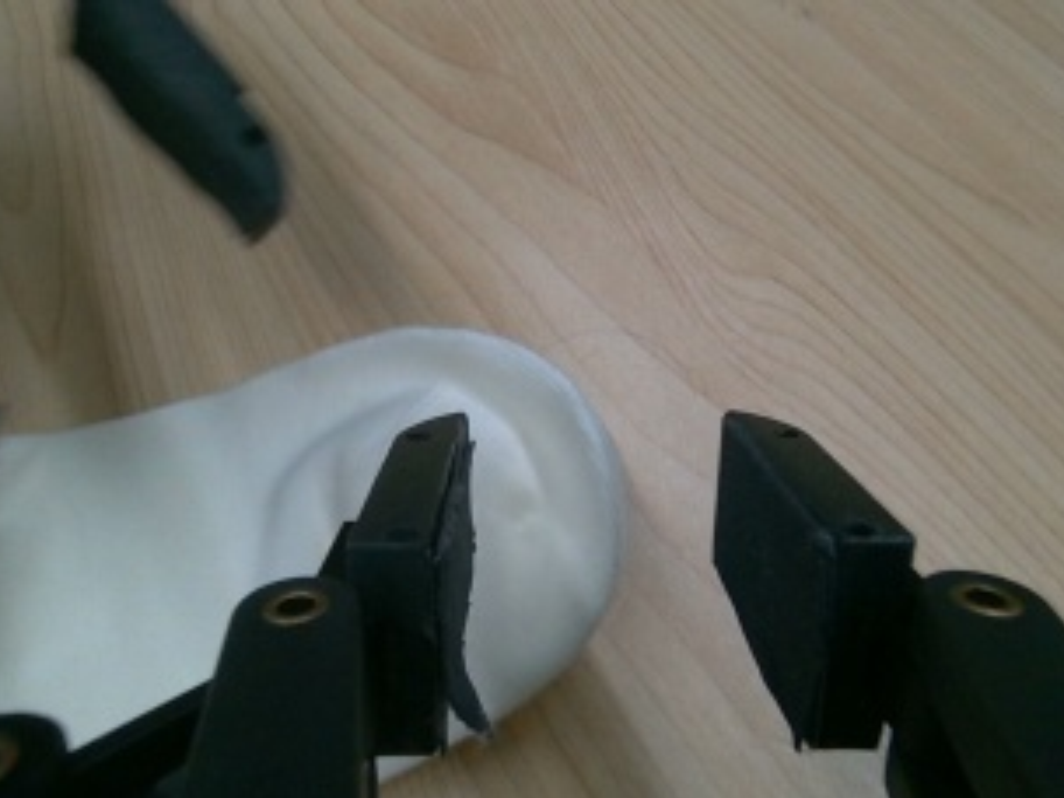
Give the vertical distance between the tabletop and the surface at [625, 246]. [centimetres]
0.0 cm
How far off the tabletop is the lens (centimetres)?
14.2 cm
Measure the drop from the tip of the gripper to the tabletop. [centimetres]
4.2 cm
